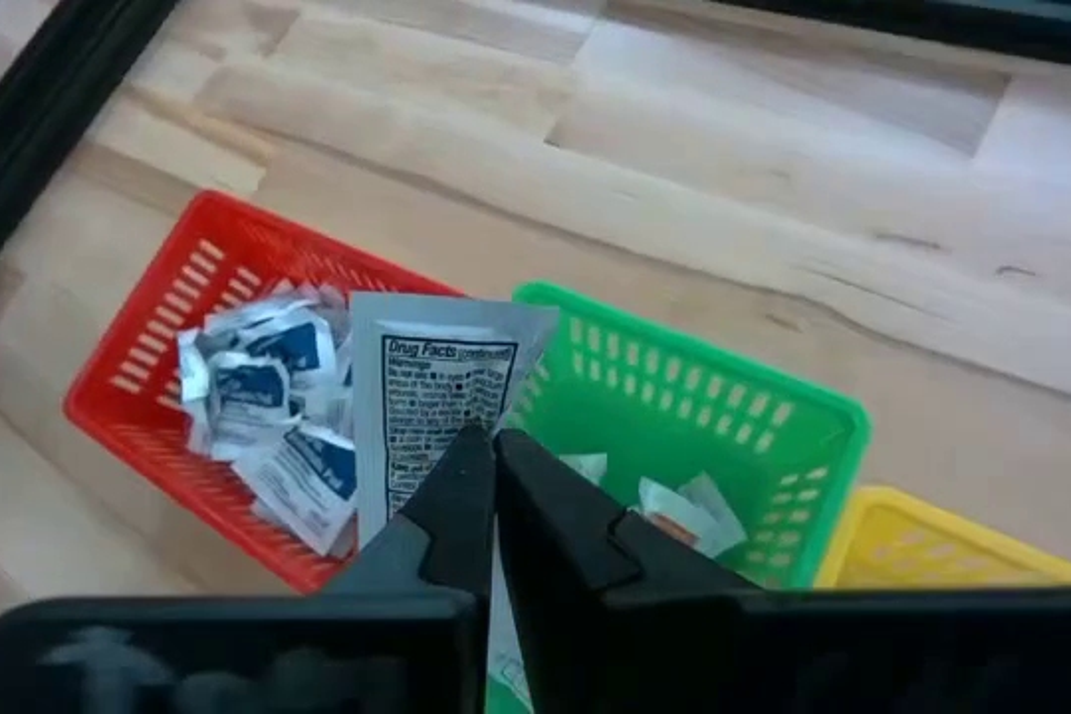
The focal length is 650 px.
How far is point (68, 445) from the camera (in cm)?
33.4
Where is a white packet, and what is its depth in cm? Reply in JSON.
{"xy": [701, 492], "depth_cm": 23.0}
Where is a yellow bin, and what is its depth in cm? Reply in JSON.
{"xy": [905, 544], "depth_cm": 18.5}
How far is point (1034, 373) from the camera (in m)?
0.220
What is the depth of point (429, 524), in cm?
7.2
